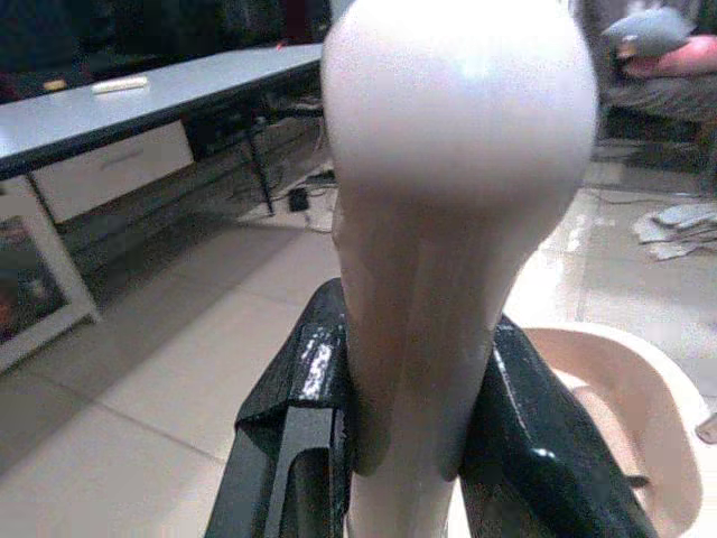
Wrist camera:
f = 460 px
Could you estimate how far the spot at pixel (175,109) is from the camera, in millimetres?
Maybe 764 millimetres.

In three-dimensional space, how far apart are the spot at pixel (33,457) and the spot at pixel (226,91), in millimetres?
Roughly 816 millimetres.

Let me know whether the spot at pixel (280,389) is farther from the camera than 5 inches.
No

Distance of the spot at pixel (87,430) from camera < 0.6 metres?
No

